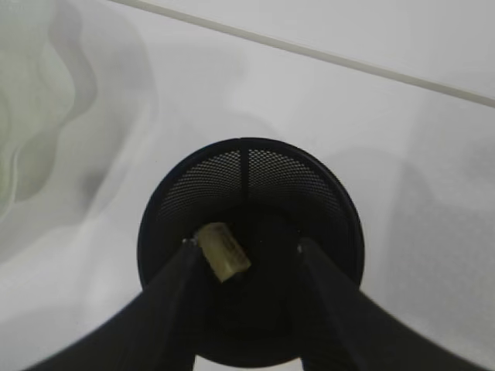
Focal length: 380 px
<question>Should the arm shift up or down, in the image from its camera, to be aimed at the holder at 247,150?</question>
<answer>up</answer>
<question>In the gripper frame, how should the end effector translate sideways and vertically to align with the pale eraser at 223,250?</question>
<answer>Left 1.1 cm and down 6.0 cm.</answer>
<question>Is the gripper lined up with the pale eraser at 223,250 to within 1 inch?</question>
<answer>No.</answer>
